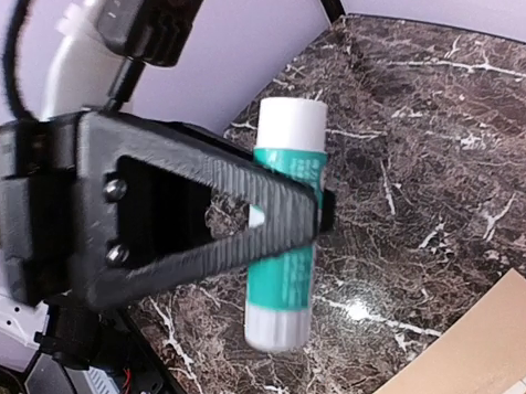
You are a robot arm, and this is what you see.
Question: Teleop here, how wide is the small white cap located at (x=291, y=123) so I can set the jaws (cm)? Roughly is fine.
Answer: around 2 centimeters

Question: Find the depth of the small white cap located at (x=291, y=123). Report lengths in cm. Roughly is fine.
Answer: around 11 centimeters

